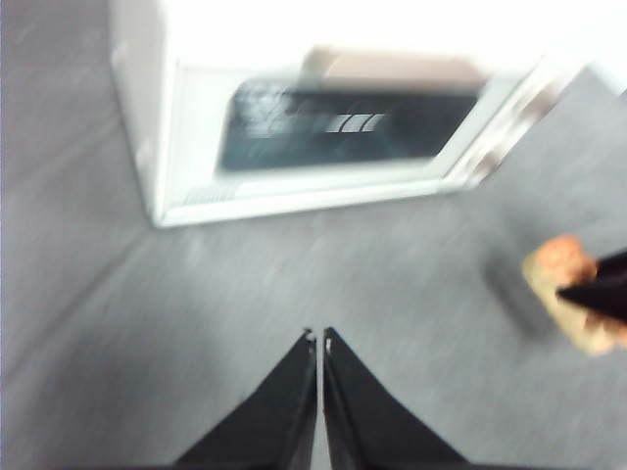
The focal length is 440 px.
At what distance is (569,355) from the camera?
1.488ft

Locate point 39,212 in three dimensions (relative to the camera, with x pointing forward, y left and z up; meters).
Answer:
(0.352, 0.221, 0.018)

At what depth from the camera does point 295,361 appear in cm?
9.9

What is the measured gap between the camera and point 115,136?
0.421 meters

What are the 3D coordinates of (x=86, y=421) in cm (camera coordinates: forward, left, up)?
(28.2, 14.7, -11.7)

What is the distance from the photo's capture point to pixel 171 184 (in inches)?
12.41

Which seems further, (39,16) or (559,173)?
(559,173)

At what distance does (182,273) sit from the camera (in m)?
0.362

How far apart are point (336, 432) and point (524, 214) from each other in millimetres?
548

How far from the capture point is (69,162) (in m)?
0.389

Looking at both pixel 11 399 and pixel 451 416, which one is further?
pixel 451 416

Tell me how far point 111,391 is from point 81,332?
0.047 metres

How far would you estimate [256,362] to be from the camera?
34.0 centimetres

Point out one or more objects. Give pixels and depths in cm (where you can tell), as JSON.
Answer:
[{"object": "oven", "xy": [323, 128]}, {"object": "bread", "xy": [553, 284], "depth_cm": 38.6}]

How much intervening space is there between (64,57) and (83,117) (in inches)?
3.59

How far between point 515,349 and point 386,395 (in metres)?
0.402

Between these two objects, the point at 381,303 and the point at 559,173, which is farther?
the point at 559,173

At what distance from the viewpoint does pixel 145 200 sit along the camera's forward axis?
390mm
